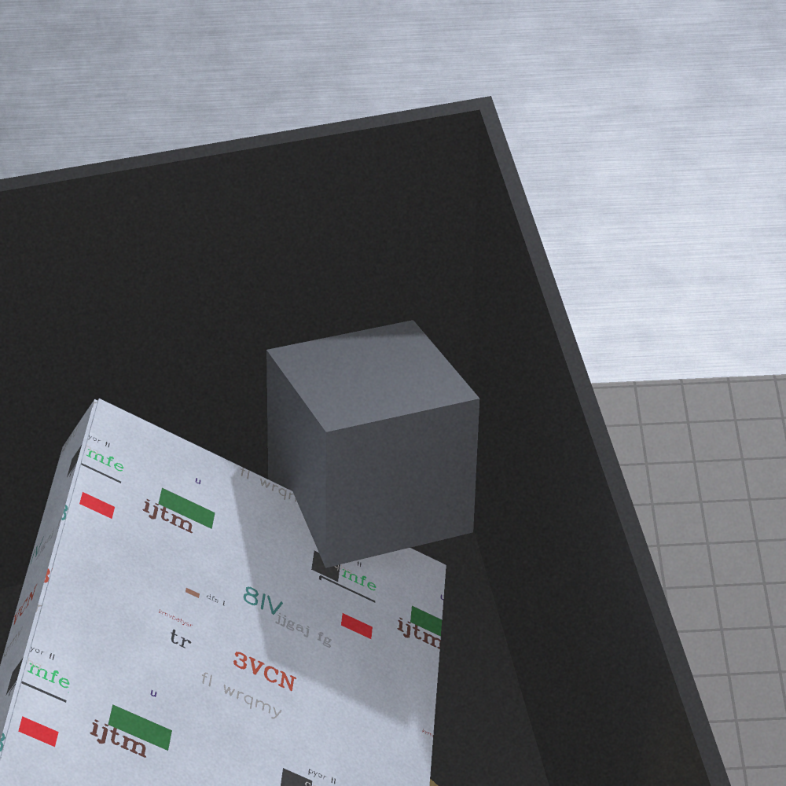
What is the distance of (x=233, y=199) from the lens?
26.79 inches

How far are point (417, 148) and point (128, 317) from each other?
0.112 m

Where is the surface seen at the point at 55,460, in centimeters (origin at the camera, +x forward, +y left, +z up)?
(76.9, 11.8, -2.3)

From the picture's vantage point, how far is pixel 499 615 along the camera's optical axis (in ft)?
2.680

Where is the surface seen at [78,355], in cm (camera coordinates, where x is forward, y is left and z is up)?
(72.5, 10.4, 1.2)

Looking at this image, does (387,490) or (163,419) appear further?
(163,419)

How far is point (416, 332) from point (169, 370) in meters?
0.116

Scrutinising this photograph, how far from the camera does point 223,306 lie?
722 millimetres

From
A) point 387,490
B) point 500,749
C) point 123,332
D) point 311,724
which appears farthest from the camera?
point 500,749

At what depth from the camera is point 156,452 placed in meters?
0.636

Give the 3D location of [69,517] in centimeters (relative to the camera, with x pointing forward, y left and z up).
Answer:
(60.0, 8.8, -3.4)

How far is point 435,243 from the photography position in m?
0.720

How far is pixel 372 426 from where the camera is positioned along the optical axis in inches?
24.46

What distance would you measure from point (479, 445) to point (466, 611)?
0.069 m

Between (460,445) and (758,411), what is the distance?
0.273 m

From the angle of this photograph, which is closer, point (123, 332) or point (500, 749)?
point (123, 332)

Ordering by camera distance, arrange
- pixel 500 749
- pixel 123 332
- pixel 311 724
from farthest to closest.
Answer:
1. pixel 500 749
2. pixel 123 332
3. pixel 311 724

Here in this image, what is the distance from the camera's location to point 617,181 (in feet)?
5.860

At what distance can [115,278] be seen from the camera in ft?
2.290

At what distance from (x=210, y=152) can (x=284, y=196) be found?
32 mm

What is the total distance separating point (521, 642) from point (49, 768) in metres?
0.273

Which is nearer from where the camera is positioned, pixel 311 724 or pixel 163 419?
pixel 311 724

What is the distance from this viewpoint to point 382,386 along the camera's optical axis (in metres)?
0.636
